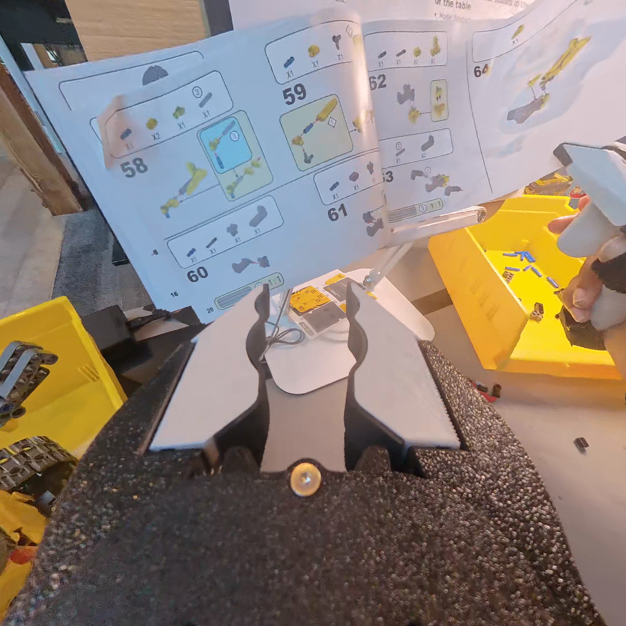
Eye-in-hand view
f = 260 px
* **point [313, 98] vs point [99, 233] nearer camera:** point [313, 98]
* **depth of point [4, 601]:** 11.5 cm
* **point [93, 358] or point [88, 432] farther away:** point [88, 432]
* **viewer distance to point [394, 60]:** 17.9 cm
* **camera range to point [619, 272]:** 17.0 cm
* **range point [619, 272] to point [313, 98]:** 22.0 cm
